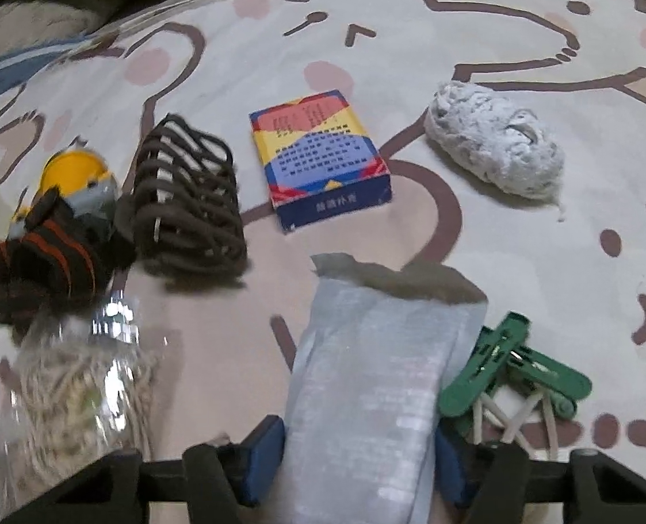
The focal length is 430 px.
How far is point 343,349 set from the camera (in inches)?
5.36

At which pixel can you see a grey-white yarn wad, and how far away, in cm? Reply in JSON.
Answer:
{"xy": [493, 145], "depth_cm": 18.6}

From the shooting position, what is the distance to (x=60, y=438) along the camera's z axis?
0.173 m

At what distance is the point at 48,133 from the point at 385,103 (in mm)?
308

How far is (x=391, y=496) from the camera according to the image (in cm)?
10.5

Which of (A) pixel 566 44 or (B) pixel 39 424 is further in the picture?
(A) pixel 566 44

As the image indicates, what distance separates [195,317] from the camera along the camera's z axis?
0.645 ft

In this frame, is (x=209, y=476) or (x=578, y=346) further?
(x=578, y=346)

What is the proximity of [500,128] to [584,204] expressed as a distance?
0.060 metres

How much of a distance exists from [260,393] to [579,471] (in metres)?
0.130

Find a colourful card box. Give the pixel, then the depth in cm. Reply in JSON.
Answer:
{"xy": [321, 157], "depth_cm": 21.9}

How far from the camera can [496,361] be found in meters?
0.129

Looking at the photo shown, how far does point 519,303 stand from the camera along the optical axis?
0.557ft

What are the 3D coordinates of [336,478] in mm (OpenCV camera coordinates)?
(3, 62, 112)

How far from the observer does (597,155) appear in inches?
8.18

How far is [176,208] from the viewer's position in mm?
170

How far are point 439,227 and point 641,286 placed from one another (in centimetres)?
10.4

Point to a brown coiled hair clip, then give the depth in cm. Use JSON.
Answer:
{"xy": [186, 203], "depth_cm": 17.9}

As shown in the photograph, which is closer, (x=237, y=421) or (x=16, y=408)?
(x=237, y=421)

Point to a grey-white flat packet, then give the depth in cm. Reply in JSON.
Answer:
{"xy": [377, 382], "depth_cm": 12.6}

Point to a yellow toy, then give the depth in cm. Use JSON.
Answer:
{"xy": [75, 181], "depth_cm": 23.2}

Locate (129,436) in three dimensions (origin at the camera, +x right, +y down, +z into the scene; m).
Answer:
(-0.090, 0.076, 0.169)
